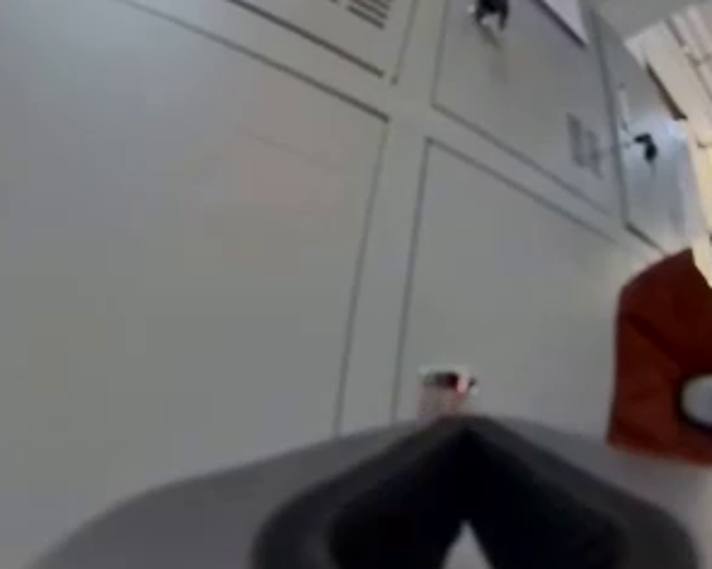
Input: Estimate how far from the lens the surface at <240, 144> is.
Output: 17.6 cm
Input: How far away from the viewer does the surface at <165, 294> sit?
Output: 15.6 cm
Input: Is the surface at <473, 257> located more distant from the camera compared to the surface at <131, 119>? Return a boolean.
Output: true
